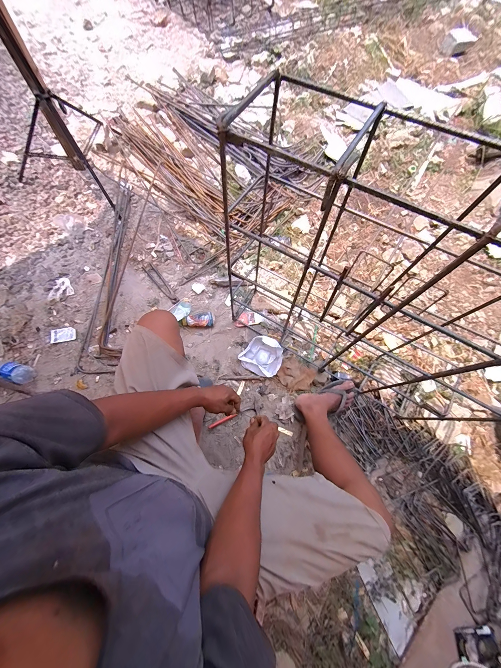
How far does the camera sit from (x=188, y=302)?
1.07 meters

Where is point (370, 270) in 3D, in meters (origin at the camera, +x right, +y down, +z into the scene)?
(0.578, -0.306, 1.173)

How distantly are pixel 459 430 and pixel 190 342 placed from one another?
3.541ft

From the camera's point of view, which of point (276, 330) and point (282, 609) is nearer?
point (282, 609)

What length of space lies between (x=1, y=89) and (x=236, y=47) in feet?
4.73

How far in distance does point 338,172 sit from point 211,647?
54.7 centimetres

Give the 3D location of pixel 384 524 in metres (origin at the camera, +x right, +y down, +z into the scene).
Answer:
(0.269, 0.384, 0.492)

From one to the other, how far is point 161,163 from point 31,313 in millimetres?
945

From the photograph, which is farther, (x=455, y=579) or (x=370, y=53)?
(x=370, y=53)

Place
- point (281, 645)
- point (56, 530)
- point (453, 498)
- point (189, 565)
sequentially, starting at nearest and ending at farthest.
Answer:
point (56, 530) < point (189, 565) < point (281, 645) < point (453, 498)

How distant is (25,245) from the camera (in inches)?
43.38

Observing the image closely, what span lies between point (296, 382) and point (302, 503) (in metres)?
0.50

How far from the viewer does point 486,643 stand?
2.313 feet

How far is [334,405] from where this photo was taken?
3.012 ft

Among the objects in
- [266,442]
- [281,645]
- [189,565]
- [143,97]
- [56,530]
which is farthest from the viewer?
[143,97]

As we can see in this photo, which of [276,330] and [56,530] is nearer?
[56,530]

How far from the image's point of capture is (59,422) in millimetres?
316

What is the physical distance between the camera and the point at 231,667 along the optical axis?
226 mm

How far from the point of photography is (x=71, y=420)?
337 millimetres

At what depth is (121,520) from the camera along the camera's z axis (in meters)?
0.30

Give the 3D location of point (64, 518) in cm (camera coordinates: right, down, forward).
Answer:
(-17.6, 17.6, 23.2)

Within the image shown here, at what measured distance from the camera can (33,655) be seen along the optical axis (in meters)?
0.16

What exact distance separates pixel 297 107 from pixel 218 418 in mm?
1884
